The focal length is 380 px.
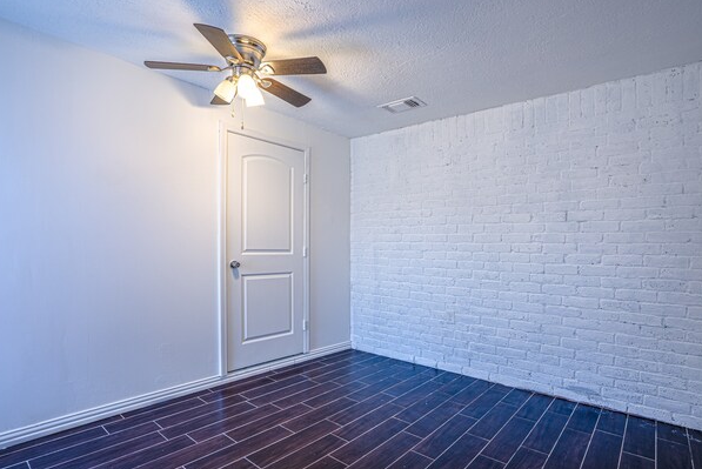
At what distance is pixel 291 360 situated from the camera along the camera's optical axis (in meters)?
3.67

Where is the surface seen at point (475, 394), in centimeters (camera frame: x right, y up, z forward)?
(97, -124, 296)

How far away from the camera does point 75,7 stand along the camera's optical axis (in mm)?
2026

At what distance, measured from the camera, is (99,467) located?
2001 mm

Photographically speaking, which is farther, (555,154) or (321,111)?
(321,111)

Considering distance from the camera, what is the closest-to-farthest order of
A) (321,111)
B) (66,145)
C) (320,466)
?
(320,466) → (66,145) → (321,111)

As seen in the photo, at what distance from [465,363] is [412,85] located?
2397 millimetres

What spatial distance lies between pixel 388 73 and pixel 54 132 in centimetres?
212

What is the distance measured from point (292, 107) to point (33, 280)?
7.36 feet

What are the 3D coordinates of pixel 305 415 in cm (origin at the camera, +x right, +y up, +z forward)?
(-31, -122, 259)

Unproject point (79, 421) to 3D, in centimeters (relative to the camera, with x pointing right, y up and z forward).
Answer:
(-167, -115, 240)

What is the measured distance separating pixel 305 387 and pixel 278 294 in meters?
0.89

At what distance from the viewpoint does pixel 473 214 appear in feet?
11.1

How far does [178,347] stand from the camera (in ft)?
9.43

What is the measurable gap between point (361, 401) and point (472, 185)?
6.65ft

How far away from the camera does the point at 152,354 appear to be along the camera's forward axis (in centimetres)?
274

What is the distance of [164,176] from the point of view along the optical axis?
2.81 metres

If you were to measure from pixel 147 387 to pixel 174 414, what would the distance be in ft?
0.99

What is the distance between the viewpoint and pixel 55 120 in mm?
2343

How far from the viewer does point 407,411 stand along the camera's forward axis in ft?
8.69

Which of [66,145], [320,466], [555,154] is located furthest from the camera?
[555,154]

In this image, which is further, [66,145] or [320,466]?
[66,145]
